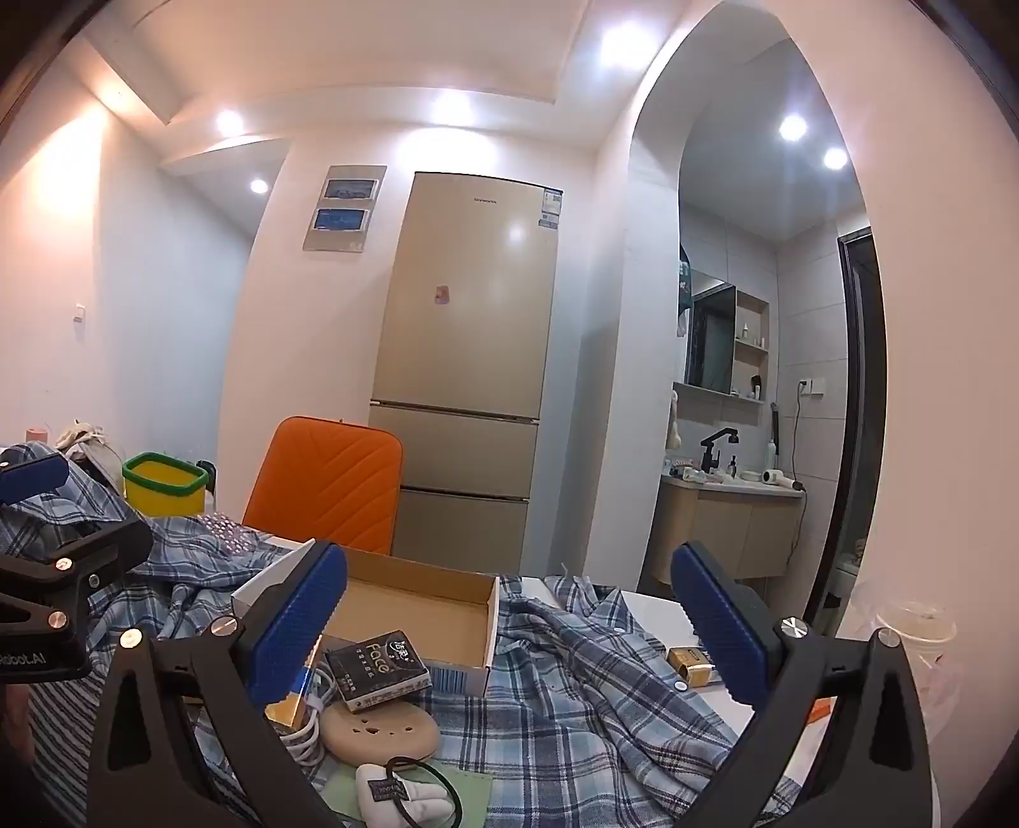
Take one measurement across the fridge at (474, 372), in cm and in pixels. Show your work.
Actual span ≈ 50.4 cm
Edge pixels: (377, 359), (542, 382)
Span in the image = √((542 - 377)² + (382 - 359)²) = 167 px
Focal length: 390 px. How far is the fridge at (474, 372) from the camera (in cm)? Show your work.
Distance = focal length × actual span / span in the image = 390 × 50.4 / 167 = 117.7 cm
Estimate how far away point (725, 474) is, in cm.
167.7
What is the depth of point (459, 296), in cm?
113.5
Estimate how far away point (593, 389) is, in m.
1.47
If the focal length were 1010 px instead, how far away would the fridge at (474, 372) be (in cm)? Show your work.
Distance = focal length × actual span / span in the image = 1010 × 50.4 / 167 = 304.8 cm
